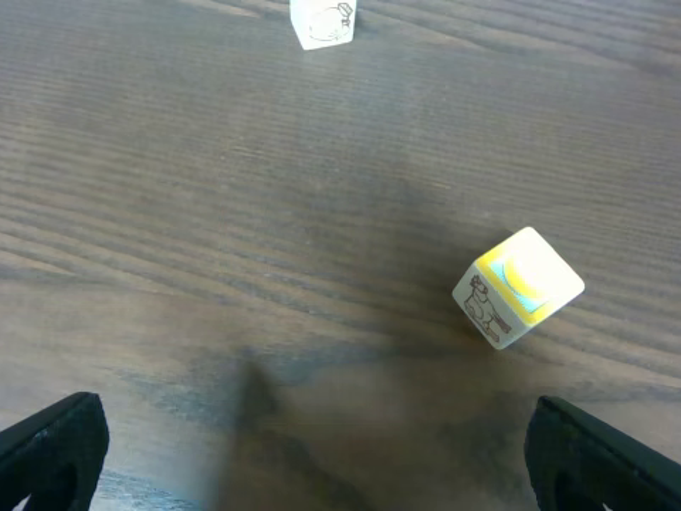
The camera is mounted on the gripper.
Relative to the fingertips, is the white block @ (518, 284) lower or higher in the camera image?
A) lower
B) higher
B) higher
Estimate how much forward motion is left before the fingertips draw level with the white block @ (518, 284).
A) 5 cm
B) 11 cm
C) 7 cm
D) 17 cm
C) 7 cm
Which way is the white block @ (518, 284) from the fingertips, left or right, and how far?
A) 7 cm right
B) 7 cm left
A) 7 cm right
